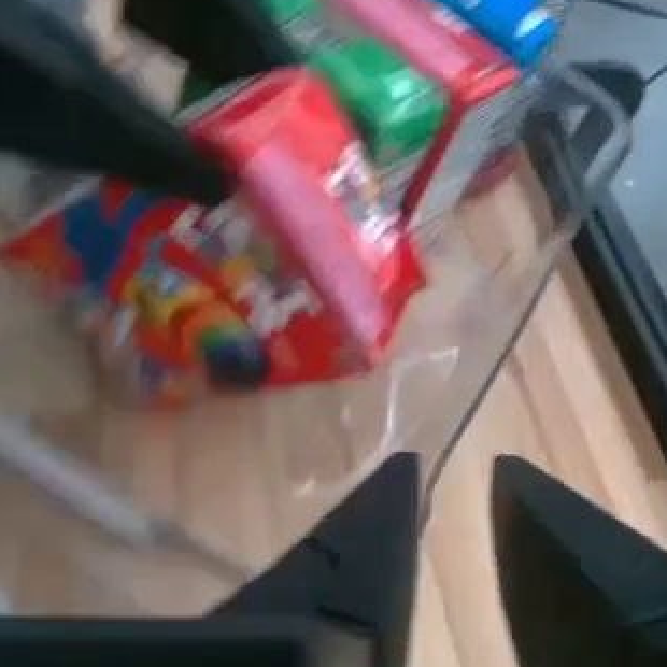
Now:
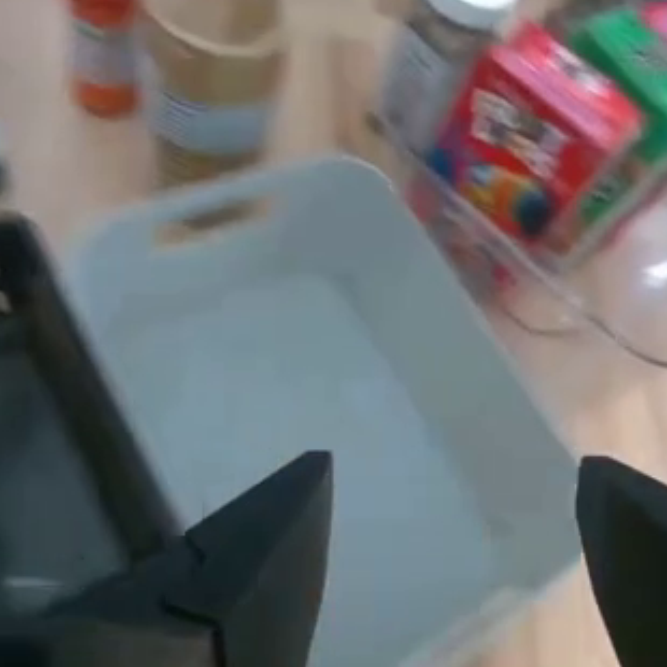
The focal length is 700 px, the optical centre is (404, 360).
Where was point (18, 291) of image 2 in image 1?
out of view
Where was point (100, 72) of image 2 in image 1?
out of view
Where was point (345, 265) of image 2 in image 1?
out of view
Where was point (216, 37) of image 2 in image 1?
out of view
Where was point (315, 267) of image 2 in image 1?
out of view
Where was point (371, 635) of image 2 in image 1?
out of view
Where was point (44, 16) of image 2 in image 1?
out of view
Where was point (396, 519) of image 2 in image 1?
out of view
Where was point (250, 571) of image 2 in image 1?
on the gripper
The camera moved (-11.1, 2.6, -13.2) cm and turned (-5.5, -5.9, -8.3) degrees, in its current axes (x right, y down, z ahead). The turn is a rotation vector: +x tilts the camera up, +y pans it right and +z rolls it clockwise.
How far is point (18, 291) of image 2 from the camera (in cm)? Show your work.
In image 1: out of view, so can't triangulate
Estimated depth ≈ 29.1 cm
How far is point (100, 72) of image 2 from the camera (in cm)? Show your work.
In image 1: out of view, so can't triangulate
Estimated depth ≈ 34.4 cm
